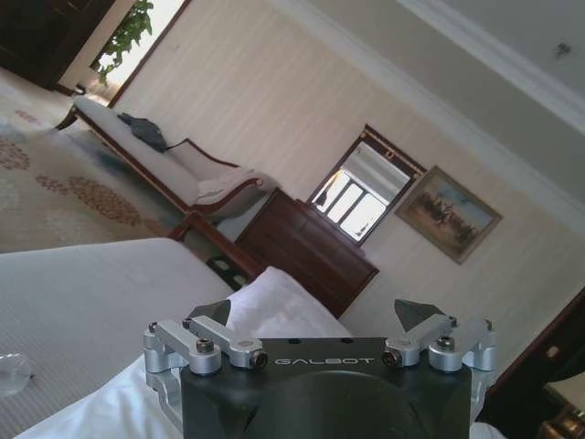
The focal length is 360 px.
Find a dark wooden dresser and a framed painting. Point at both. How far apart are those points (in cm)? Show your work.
Dark wooden dresser: at (287, 237), depth ≈ 323.6 cm
Framed painting: at (440, 208), depth ≈ 349.3 cm
Difference across the image ≈ 150.1 cm
Depth difference = 349.3 - 323.6 = 25.7 cm
Total distance = sqrt(difference across the image^2 + depth difference^2) = sqrt(150.1^2 + 25.7^2) = 152.3 cm
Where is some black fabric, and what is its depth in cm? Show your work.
Pixel: (144, 130)
Edges: (121, 114), (168, 145)
Size in the image = sqrt((168 - 121)^2 + (145 - 114)^2) = 56 px
Physical size ≈ 55.9 cm
Depth = focal length * physical size / size in the image = 360 * 55.9 / 56 = 359.4 cm
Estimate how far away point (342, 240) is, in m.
3.174
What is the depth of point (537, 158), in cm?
313.3
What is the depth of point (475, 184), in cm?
346.1
